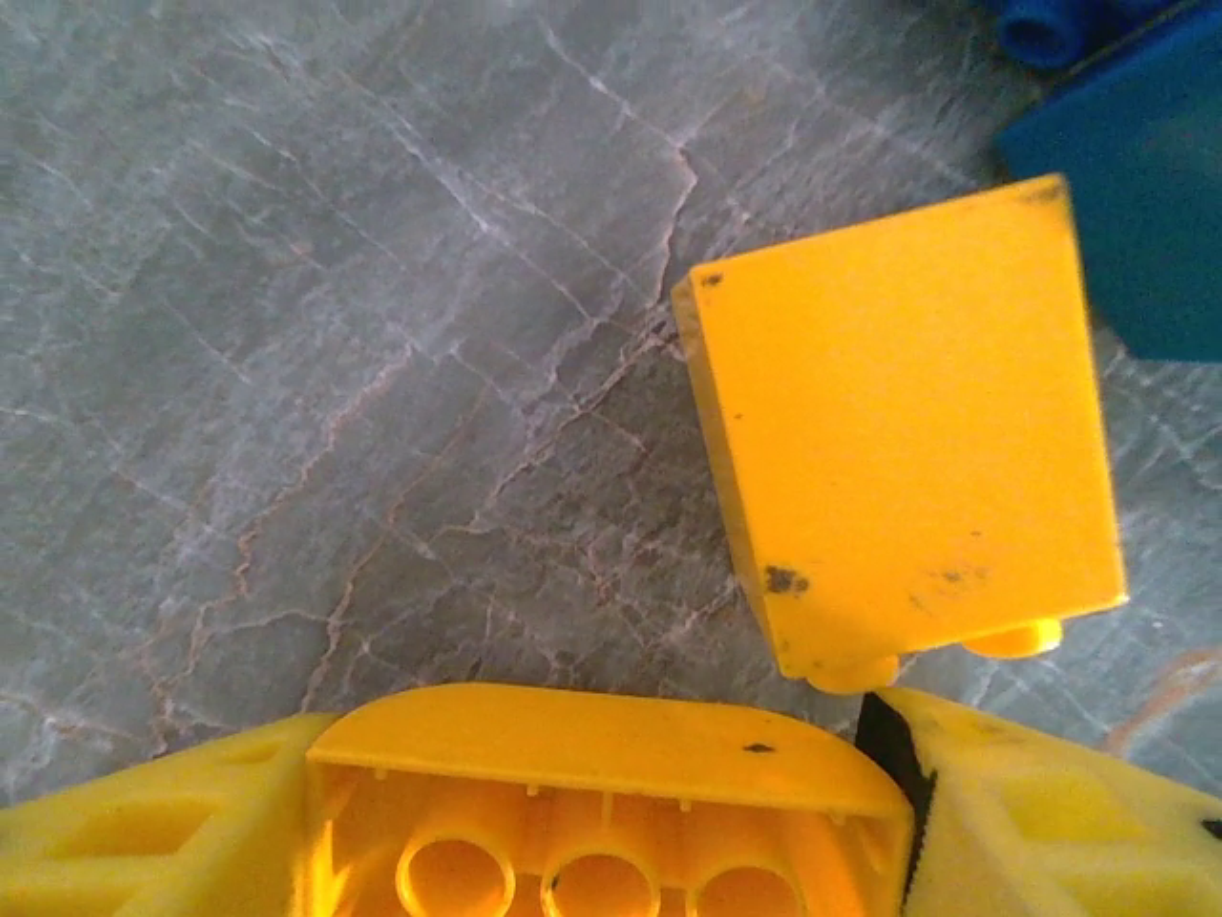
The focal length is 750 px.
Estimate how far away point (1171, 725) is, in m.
0.101
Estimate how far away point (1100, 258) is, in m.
0.085
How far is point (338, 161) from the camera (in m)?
0.093
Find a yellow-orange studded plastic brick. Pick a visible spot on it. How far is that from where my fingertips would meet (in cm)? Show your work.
Where the fingertips would meet: at (611, 738), depth ≈ 9.4 cm
Yellow-orange studded plastic brick: at (892, 373), depth ≈ 6.4 cm
Ahead = object depth − fingertip depth = 6.4 − 9.4 = -3.0 cm
Right of the fingertips ≈ 2.4 cm
Down from the fingertips ≈ -4.2 cm
Total distance = √(ahead² + right² + down²) = √((-3.0)² + 2.4² + (-4.2)²) = 5.7 cm
